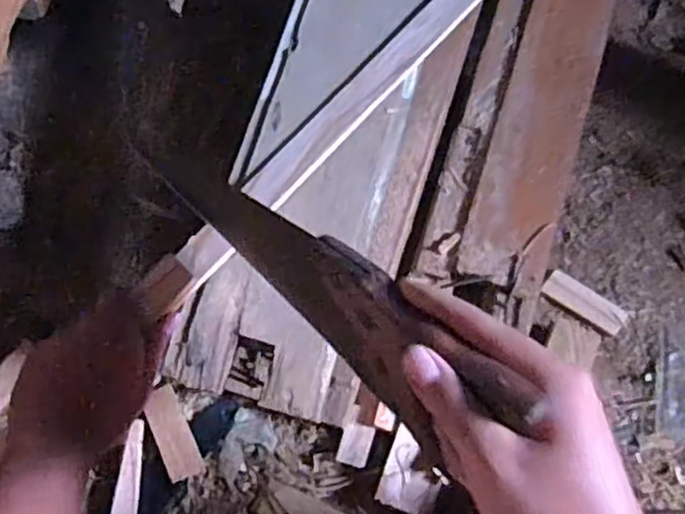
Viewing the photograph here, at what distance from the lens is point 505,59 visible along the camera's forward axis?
2.502 feet

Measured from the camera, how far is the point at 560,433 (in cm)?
30.4

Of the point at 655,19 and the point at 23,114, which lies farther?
the point at 655,19

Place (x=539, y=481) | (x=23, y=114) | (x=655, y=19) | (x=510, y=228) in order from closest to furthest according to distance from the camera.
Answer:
(x=539, y=481) → (x=510, y=228) → (x=23, y=114) → (x=655, y=19)

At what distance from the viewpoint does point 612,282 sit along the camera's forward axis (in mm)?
762

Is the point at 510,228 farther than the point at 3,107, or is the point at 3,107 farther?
the point at 3,107

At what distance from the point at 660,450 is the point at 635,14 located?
0.617 meters

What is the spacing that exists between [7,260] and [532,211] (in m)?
0.569

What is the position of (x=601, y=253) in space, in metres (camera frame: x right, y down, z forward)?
(0.299, -0.004, 0.781)

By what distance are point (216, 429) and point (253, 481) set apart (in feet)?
0.202

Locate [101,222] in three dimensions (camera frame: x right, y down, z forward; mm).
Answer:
(-269, -38, 756)

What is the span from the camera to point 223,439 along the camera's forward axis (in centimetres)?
65.2

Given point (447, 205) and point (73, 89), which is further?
point (73, 89)

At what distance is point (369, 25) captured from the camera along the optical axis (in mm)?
639

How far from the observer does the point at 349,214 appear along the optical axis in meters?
0.591

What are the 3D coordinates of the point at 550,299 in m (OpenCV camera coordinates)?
(0.229, 0.047, 0.745)

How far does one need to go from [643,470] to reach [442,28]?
46.6 cm

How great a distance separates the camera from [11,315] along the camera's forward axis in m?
0.707

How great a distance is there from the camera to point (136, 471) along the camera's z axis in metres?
0.631

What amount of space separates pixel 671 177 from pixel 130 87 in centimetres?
66.8

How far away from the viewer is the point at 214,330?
0.559 meters

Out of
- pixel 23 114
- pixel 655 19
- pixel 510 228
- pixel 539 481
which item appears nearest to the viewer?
pixel 539 481

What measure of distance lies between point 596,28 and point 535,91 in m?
0.109
